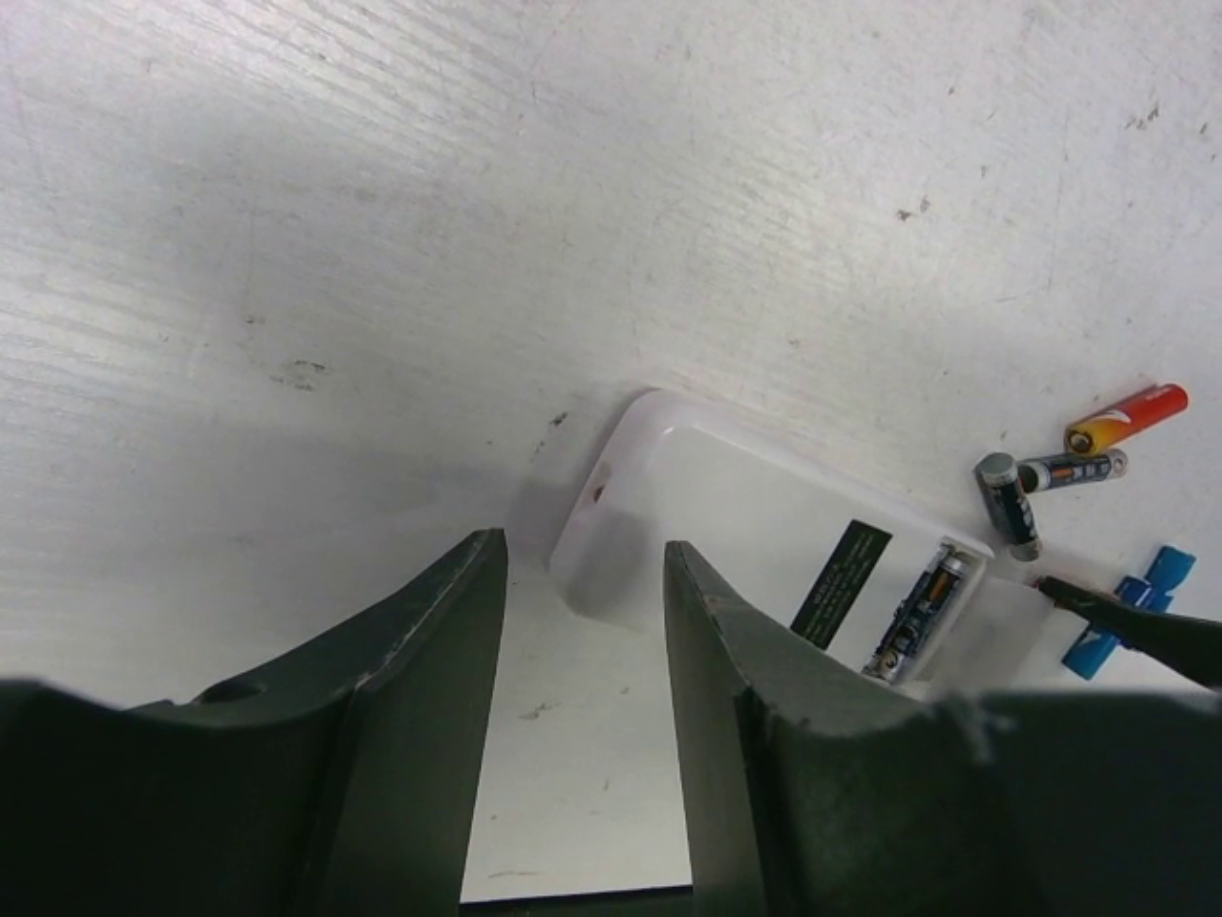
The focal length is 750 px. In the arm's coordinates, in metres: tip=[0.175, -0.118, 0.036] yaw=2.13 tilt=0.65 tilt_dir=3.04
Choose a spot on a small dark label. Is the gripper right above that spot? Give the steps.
Small dark label: at (863, 543)
Going straight down, the gripper lands at: (540, 505)
Gap right in the image ~ 0.080 m
Gap up in the image ~ -0.018 m
Image right, in the arm's axes = (cos(yaw), sin(yaw)) = (cos(2.13), sin(2.13)) = (-0.531, 0.848)
Image up, in the arm's axes = (-sin(yaw), cos(yaw)) = (-0.848, -0.531)
Move = gap right * image right + gap up * image up = 0.080 * (-0.531, 0.848) + (-0.018) * (-0.848, -0.531) = (-0.027, 0.077) m
New position = tip + move = (0.175, -0.118) + (-0.027, 0.077) = (0.148, -0.041) m
Length of the move = sqrt((-0.027)**2 + 0.077**2) = 0.082 m
Lined up (within 0.02 m)? 0.082 >= 0.02, so no
